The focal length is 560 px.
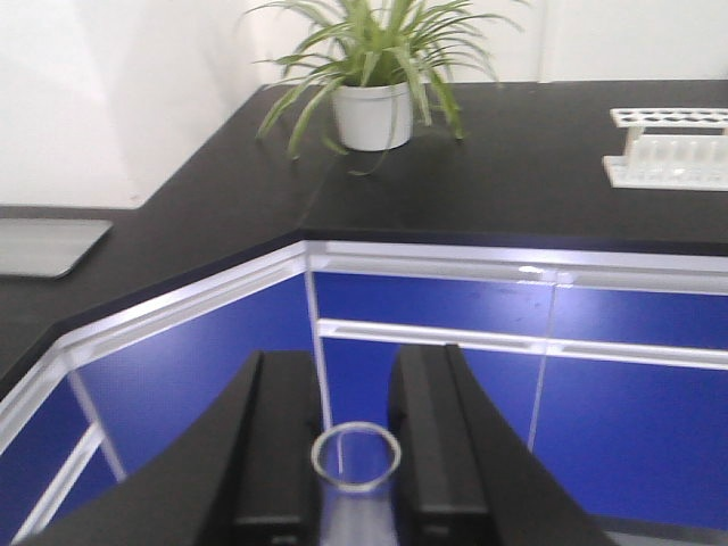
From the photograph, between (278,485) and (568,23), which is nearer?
(278,485)

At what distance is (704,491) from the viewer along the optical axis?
105.8cm

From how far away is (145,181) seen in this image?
37.39 inches

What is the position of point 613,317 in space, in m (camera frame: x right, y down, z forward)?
(0.404, 0.109, 0.880)

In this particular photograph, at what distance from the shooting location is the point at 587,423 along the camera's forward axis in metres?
1.015

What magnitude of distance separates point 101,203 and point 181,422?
38.6 centimetres

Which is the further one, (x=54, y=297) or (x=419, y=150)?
(x=419, y=150)

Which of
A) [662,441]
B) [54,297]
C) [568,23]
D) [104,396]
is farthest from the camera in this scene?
[568,23]

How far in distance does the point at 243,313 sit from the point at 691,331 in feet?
2.272

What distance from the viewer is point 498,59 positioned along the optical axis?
1.370 m

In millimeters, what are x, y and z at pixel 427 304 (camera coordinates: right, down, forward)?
(123, 93, 932)

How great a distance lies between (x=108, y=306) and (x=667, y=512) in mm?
1100

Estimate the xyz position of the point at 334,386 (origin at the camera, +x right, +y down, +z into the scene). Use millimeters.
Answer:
(-35, 266, 1081)

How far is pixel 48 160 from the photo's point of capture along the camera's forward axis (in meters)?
0.913

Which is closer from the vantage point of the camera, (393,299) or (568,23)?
(393,299)

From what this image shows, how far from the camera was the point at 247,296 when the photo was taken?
886 mm

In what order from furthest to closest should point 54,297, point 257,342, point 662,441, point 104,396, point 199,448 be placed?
point 662,441 → point 257,342 → point 104,396 → point 54,297 → point 199,448

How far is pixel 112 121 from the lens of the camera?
0.859 m

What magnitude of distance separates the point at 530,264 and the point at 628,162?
0.251 metres

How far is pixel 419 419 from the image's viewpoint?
102mm

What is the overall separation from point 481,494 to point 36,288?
2.672ft

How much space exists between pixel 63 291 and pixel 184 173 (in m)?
0.359

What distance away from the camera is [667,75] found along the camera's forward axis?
1325 millimetres
